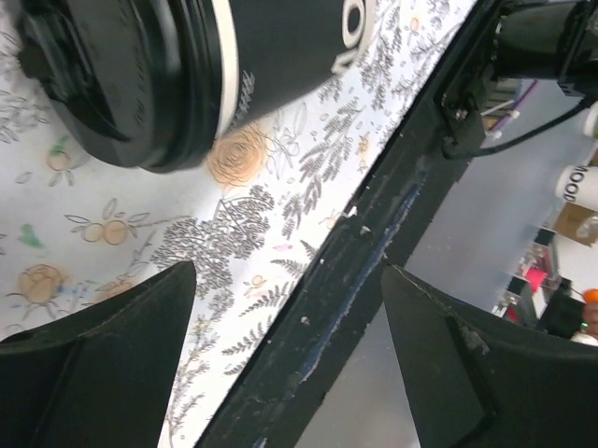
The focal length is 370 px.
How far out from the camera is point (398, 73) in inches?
10.88

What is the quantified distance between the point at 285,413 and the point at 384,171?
0.23m

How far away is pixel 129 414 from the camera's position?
9.2cm

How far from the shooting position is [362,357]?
1.280 feet

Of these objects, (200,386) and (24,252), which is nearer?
(24,252)

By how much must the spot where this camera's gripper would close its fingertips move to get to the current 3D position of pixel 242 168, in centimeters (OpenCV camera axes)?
(-2.8, -5.3, 6.6)

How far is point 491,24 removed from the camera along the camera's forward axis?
0.32 meters

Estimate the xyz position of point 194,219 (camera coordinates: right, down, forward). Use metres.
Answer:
(-0.055, -0.004, 0.207)

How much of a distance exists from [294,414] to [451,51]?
355mm

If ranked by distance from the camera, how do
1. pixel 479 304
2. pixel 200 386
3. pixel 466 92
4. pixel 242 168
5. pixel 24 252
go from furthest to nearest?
pixel 479 304
pixel 466 92
pixel 200 386
pixel 242 168
pixel 24 252

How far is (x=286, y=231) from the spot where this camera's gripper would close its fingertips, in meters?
0.11

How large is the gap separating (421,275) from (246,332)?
0.24m

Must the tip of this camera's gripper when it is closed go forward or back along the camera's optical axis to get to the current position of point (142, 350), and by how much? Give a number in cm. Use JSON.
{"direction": "back", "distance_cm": 5.0}

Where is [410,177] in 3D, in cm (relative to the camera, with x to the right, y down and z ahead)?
(11.0, -4.6, 33.7)

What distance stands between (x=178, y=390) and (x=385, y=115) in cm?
24.8

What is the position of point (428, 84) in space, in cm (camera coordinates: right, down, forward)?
(11.6, -12.1, 30.8)

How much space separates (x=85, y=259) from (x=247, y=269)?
99 millimetres

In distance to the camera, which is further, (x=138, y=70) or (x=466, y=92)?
(x=466, y=92)

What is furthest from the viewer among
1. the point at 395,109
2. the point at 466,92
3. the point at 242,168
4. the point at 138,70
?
the point at 466,92

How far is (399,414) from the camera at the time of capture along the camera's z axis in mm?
525

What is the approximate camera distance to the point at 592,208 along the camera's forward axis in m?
0.65

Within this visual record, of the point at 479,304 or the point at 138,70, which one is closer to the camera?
the point at 138,70

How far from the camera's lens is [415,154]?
1.081 feet

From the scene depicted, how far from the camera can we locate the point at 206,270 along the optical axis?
0.732 feet

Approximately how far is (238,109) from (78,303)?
0.437 feet

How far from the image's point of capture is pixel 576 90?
291 millimetres

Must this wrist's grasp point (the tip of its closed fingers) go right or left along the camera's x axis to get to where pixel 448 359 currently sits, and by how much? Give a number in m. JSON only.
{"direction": "right", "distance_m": 0.039}
